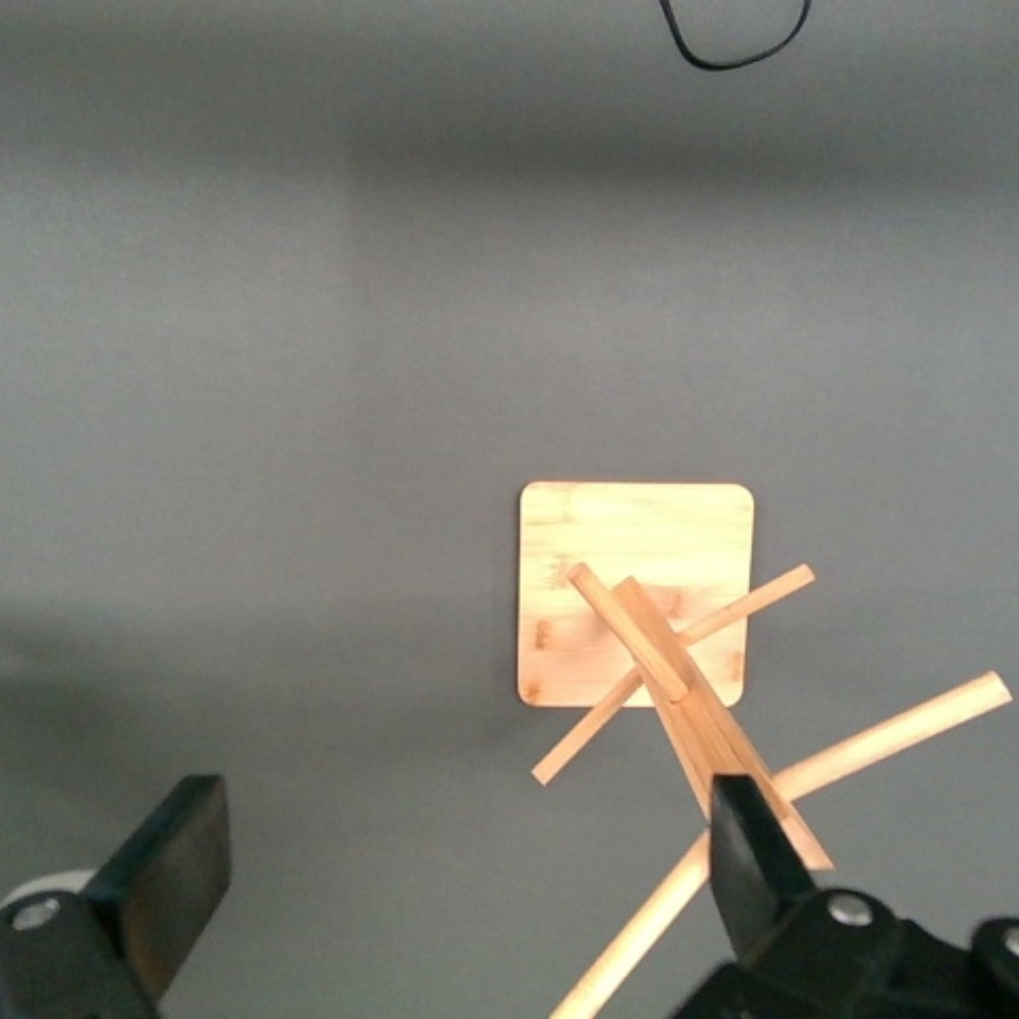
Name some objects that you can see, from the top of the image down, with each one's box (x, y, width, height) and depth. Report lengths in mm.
- square wooden board: [518, 482, 236, 225]; 573 mm
- wooden stick: [569, 563, 119, 140]; 353 mm
- wooden stick: [533, 565, 282, 220]; 445 mm
- wooden stick: [775, 673, 236, 127]; 248 mm
- wooden stick: [550, 832, 159, 187]; 263 mm

